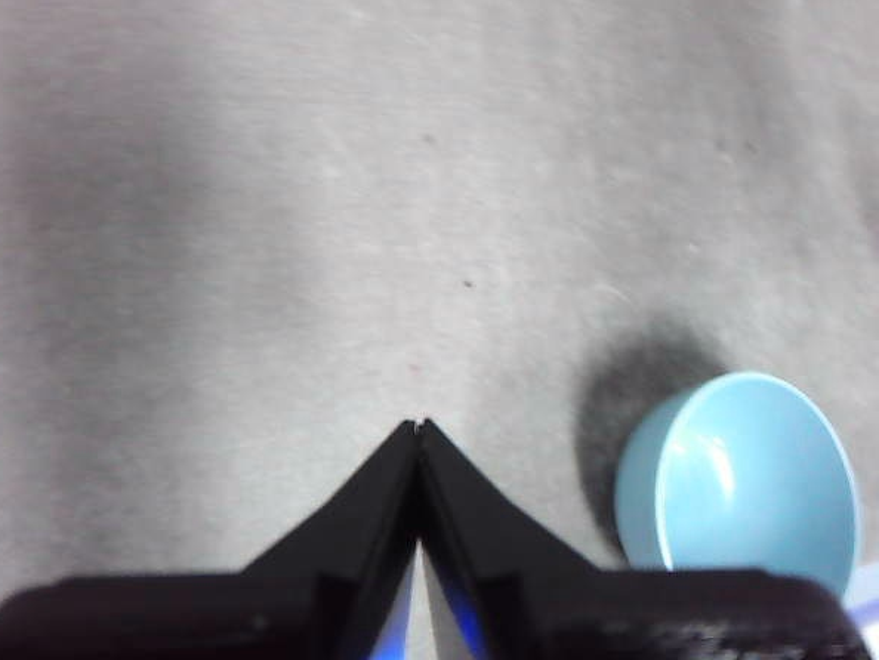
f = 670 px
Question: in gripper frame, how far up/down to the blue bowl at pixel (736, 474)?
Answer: down by 13.6 centimetres

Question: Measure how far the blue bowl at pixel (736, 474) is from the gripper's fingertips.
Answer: 29.2 centimetres

